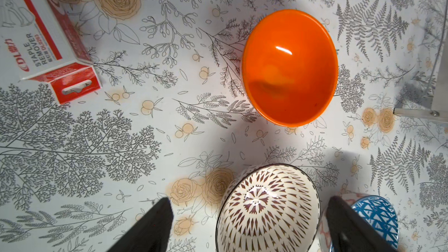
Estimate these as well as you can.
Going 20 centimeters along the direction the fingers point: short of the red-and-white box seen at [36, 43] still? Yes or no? no
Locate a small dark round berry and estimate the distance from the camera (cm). I can't spot any small dark round berry.
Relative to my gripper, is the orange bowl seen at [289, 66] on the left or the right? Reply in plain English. Easy: right.
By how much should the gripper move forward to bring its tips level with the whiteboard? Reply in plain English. No whiteboard in view, so I can't say.
